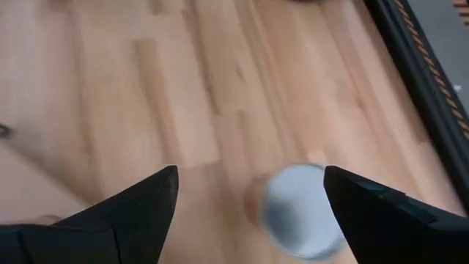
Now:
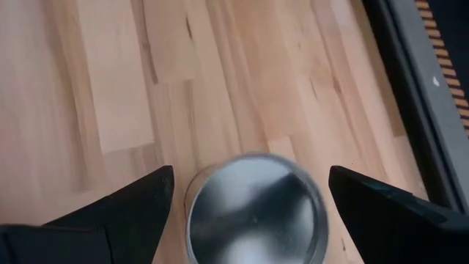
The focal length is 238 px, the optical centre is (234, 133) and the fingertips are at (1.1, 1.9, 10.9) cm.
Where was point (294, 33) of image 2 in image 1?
[321, 65]
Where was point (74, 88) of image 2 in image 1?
[163, 124]
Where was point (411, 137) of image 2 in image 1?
[434, 142]
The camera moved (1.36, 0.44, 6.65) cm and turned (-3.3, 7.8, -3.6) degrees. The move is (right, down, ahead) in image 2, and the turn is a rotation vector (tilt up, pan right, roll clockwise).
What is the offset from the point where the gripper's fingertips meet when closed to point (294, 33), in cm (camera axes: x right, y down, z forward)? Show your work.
Same point in image 1: (321, 65)
Lens distortion: small
Without the rotation = (321, 65) rotated by (3.3, -7.8, 3.6) degrees = (291, 58)
Disparity in y = 58 - 33 = 25 px
Pixels from centre = 58 - 133 = -75 px
Depth = (focal length * move down - pixels from centre * move ahead) / disparity = (238 * 0.44 - (-75) * 6.65) / 25 = (104.72 - (-498.75)) / 25 = 603.47 / 25 = 24.1 cm
Right of the camera ~ 6.2 cm
Down from the camera ~ -10.3 cm
From the fingertips = (right, down, depth) - fingertips = (6.2, -10.3, 24.1) - (1.1, 1.9, 10.9) = (5.1, -12.2, 13.2) cm
If I closed now, would that point be between the fingertips? no
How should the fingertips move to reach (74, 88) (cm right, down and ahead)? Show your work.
Same point in image 1: (163, 124)
Lens distortion: small
Without the rotation = (163, 124) rotated by (3.3, -7.8, 3.6) degrees = (127, 104)
Disparity in x = 127 - 74 = 53 px
Pixels from centre = 127 - 234 = -107 px
Depth = (focal length * move right - pixels from centre * move ahead) / disparity = (238 * 1.36 - (-107) * 6.65) / 53 = (323.68 - (-711.55)) / 53 = 1035.23 / 53 = 19.5 cm
Right of the camera ~ -13.2 cm
Down from the camera ~ -3.8 cm
From the fingertips = (right, down, depth) - fingertips = (-13.2, -3.8, 19.5) - (1.1, 1.9, 10.9) = (-14.3, -5.7, 8.6) cm
If I closed now, would that point be between the fingertips? no
